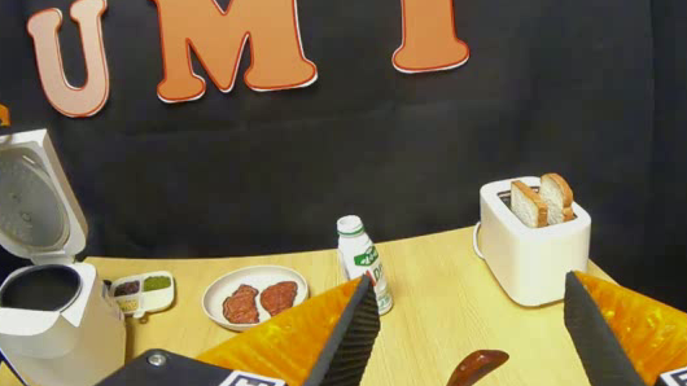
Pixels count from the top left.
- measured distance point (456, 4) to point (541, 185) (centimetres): 45.5
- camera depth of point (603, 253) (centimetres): 94.5
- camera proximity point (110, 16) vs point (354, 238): point (354, 238)
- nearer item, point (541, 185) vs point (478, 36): point (541, 185)
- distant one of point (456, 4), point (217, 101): point (217, 101)
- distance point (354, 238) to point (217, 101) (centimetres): 46.8
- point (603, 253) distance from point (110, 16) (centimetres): 138.4
